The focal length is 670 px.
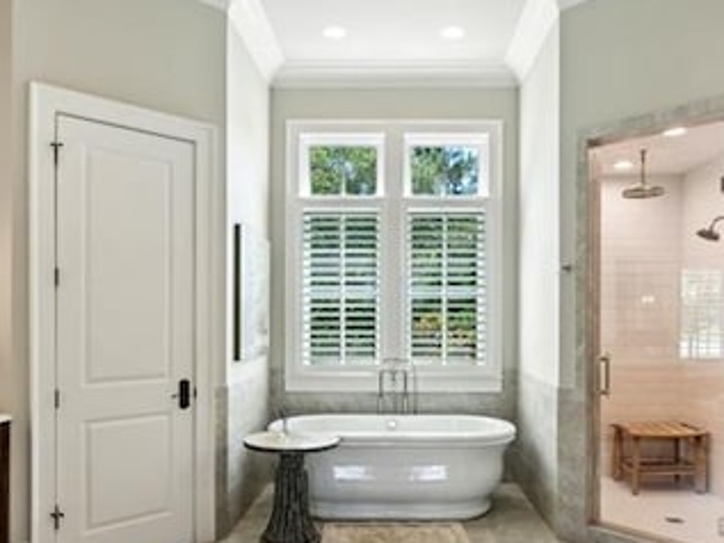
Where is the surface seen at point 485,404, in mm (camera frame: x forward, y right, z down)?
(5335, 1010, 1092)

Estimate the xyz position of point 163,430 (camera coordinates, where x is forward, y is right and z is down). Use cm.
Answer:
(383, -112, 91)

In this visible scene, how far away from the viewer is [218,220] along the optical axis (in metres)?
4.11

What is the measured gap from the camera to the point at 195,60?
4142mm

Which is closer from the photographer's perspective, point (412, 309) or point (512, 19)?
point (512, 19)

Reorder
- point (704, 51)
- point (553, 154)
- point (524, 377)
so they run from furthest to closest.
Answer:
point (524, 377)
point (553, 154)
point (704, 51)

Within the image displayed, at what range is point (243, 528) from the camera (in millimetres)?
4298

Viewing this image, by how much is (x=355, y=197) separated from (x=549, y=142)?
1751 mm

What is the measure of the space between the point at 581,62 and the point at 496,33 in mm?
964

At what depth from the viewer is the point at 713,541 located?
144 inches

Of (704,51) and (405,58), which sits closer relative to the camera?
(704,51)

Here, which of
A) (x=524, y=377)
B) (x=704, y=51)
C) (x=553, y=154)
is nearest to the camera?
(x=704, y=51)

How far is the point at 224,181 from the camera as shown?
4.18 m

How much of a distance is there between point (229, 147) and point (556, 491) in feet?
9.76

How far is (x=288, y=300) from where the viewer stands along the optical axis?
5502mm

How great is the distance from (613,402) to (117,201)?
3996 mm

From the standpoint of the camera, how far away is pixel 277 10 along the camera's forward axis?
4588 millimetres

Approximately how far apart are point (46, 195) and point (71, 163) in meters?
0.22

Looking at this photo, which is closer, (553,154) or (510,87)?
(553,154)

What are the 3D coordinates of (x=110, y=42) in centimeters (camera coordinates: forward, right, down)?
(379, -134, -123)

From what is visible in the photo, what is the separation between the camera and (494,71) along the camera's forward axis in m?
5.46

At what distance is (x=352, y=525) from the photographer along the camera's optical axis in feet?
14.1

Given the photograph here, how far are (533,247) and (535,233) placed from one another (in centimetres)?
12
